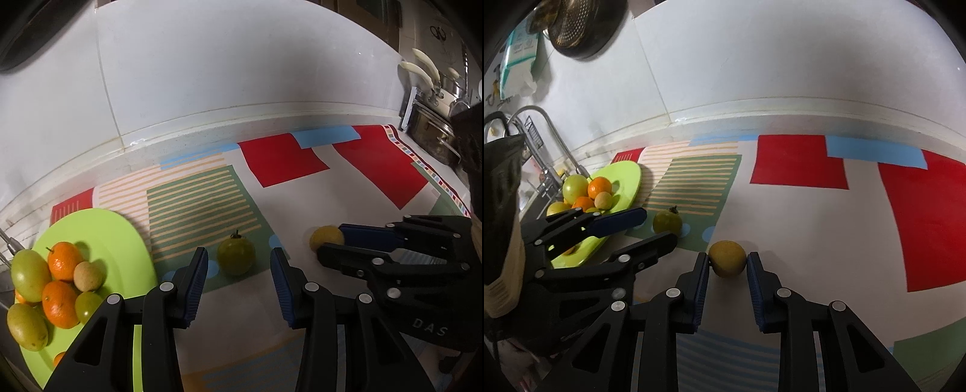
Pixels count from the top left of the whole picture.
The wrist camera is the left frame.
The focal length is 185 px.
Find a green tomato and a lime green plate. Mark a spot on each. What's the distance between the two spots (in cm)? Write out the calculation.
Green tomato: pixel (236, 256), depth ≈ 12.2 cm
Lime green plate: pixel (99, 235), depth ≈ 14.0 cm
Gap in the image plane ≈ 13.3 cm
Depth gap = 14.0 - 12.2 = 1.8 cm
Distance = sqrt(gap in the image plane^2 + depth gap^2) = sqrt(13.3^2 + 1.8^2) = 13.4 cm
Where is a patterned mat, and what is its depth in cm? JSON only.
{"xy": [302, 211], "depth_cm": 17.5}
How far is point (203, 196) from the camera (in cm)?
18.8
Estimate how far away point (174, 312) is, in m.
0.064
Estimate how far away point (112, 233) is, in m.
0.139
